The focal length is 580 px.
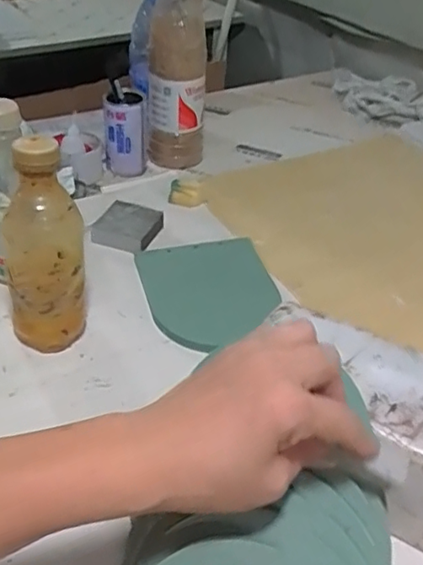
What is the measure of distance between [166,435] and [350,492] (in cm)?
13.6

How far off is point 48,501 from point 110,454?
0.034 m

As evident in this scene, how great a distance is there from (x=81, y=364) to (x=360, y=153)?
64.6cm

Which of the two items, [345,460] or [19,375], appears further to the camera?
[19,375]

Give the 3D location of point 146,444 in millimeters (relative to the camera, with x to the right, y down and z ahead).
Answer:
(-32, 78, 283)

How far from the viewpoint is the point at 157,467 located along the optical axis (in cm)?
27.7

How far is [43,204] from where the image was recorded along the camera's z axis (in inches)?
19.97

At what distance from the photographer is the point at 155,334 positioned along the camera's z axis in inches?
24.55

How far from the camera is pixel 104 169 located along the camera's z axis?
0.932m

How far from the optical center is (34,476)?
26.7 cm

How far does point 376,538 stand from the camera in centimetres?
33.8

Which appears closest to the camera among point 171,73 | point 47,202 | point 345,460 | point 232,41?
point 345,460

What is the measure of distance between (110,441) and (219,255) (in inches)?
18.67

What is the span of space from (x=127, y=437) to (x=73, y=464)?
29 millimetres

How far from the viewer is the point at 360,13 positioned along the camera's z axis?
1.335 meters

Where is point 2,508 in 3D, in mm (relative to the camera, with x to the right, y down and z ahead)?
(-92, 100, 258)

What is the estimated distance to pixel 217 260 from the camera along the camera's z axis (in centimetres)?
74.7

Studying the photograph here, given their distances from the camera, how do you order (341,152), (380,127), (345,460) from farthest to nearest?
1. (380,127)
2. (341,152)
3. (345,460)

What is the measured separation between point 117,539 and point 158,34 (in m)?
0.688

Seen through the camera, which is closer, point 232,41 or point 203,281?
point 203,281

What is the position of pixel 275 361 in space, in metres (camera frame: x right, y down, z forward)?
(0.033, 0.041, 0.306)

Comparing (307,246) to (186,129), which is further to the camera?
(186,129)

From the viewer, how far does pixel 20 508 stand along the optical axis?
0.857ft
